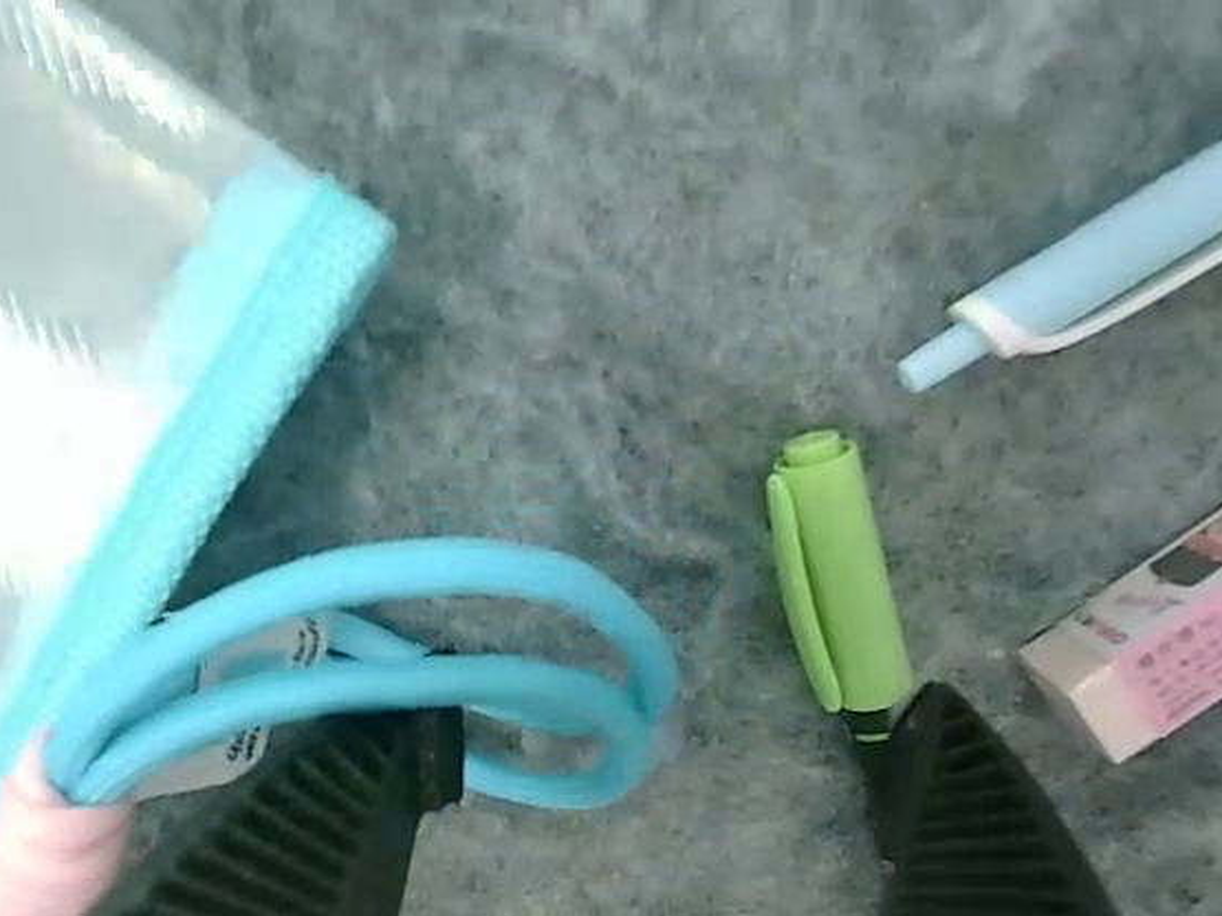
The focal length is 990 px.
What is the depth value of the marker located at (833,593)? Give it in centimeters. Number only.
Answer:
13.8
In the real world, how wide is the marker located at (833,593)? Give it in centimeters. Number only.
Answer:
1.5
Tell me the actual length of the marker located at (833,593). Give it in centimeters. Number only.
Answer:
4.7
